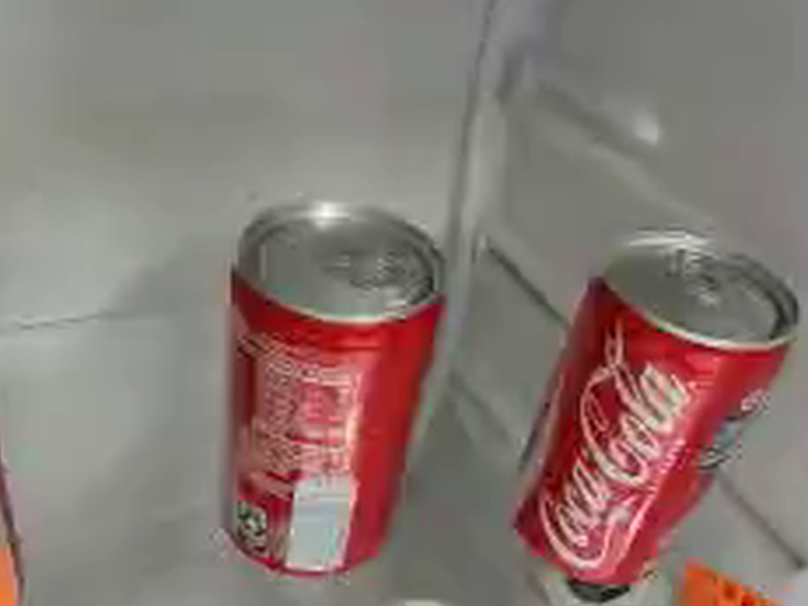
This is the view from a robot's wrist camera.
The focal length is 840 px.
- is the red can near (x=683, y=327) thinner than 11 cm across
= yes
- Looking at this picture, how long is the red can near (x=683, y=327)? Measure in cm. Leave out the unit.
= 10.9
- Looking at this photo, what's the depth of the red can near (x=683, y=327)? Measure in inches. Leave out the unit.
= 8.5
